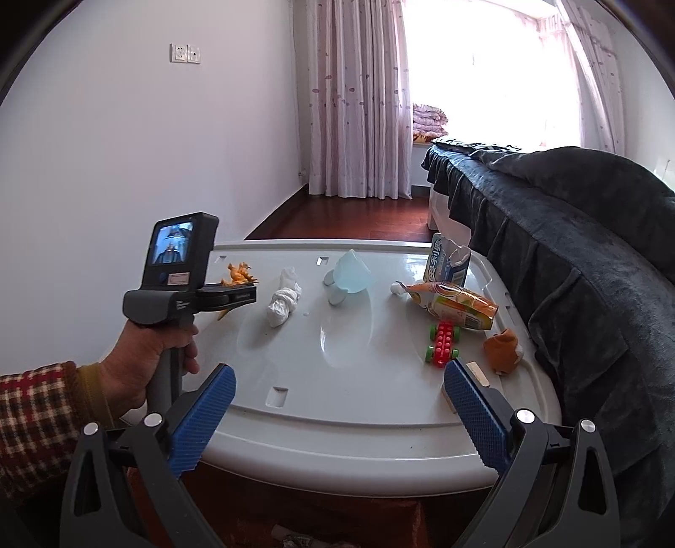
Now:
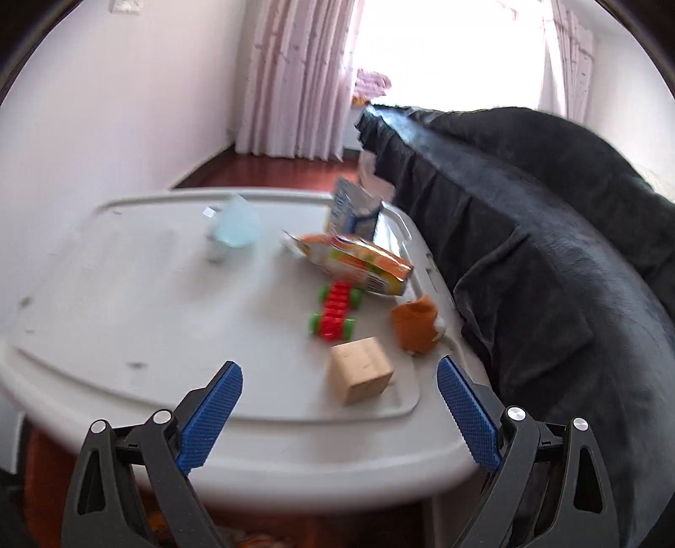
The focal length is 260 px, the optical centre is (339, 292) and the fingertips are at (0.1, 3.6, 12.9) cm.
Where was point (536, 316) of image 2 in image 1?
[589, 339]
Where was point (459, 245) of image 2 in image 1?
[530, 286]
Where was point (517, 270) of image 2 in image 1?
[574, 304]
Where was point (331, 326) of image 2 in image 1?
[443, 355]
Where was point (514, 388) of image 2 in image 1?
[574, 396]
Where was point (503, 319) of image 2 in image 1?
[566, 344]
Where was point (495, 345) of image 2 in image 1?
[560, 364]
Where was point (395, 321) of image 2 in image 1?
[486, 350]
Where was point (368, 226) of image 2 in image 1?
[460, 274]
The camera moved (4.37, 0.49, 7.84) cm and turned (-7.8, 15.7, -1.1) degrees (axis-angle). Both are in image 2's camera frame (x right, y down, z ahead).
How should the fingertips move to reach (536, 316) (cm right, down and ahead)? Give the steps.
Match in image 1: (589, 339)
Lens distortion: too large to triangulate
Estimated depth ≈ 17.9 cm
Right of the camera ≈ 17.3 cm
Down from the camera ≈ 2.1 cm
From the fingertips = (right, down, depth) - fingertips = (17.3, 2.1, 17.9) - (0.1, 3.6, 12.9) = (17.2, -1.5, 5.0) cm
If I closed now, would that point be between the fingertips? no
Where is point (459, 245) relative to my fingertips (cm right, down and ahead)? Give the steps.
Match in image 1: (530, 286)
Lens distortion: too large to triangulate
Estimated depth ≈ 30.9 cm
Right of the camera ≈ 15.5 cm
Down from the camera ≈ -6.1 cm
From the fingertips = (right, down, depth) - fingertips = (15.5, -6.1, 30.9) - (0.1, 3.6, 12.9) = (15.4, -9.7, 18.0) cm
If I closed now, would that point be between the fingertips? no
